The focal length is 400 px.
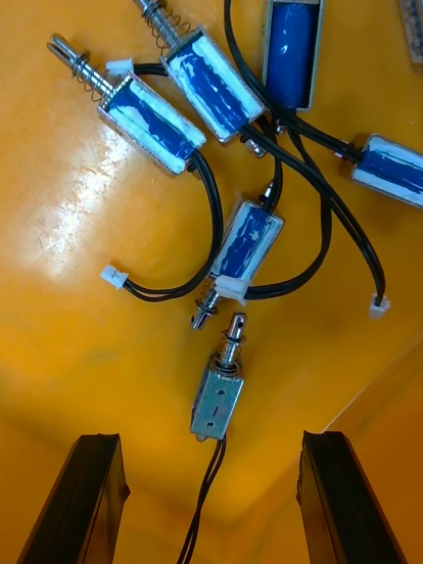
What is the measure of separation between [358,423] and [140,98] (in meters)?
0.146

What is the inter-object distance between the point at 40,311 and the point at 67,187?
0.167 ft

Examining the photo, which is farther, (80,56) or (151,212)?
(151,212)

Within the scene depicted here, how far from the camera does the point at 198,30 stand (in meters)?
0.105

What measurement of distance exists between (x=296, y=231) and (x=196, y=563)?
0.149 m

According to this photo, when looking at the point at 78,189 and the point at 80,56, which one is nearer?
the point at 80,56

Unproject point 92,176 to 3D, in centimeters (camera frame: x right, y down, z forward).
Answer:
(-4.1, -3.6, 13.6)

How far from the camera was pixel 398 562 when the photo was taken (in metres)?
0.070

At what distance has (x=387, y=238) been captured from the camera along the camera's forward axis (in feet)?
0.469

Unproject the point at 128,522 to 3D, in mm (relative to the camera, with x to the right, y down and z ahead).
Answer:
(-35, 101, 175)

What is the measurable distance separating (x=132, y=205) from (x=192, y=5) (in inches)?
2.58

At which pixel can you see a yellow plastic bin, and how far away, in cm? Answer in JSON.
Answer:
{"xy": [72, 245], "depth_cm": 14.6}

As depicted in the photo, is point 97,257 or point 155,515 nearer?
point 97,257

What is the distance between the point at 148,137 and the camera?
0.381 feet

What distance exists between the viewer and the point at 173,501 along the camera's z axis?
19.4 centimetres

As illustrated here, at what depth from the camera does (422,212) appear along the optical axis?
13.9 centimetres

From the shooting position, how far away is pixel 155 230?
0.470ft

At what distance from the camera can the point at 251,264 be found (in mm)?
136
